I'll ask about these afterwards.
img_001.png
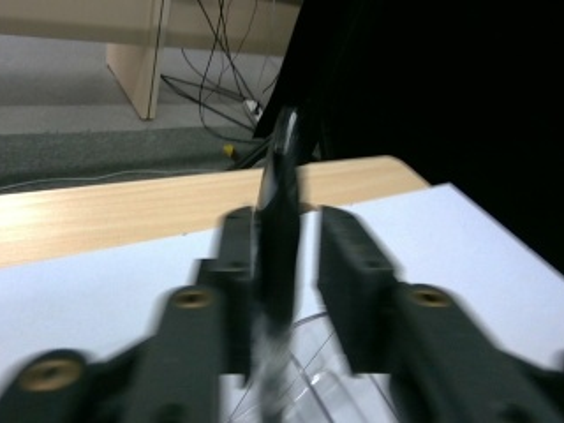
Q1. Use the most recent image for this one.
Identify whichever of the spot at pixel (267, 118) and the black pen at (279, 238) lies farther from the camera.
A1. spot at pixel (267, 118)

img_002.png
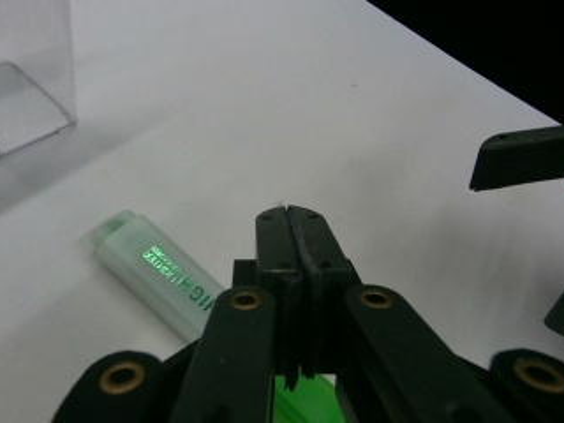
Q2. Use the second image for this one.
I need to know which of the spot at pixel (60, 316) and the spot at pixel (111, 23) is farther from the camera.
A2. spot at pixel (111, 23)

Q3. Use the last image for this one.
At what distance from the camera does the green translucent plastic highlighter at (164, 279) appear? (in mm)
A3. 144

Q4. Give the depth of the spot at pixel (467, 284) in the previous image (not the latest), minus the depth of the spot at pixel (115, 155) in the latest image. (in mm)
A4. 212

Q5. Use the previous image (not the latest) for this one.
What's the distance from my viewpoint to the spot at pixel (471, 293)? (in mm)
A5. 389

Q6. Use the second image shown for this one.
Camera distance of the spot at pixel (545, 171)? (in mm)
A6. 169

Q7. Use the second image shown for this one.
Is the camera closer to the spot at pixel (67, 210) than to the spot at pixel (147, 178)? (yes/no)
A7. yes

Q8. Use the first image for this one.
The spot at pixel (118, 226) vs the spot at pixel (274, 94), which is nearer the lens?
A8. spot at pixel (118, 226)

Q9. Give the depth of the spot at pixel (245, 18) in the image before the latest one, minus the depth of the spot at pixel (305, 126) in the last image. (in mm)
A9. 1302

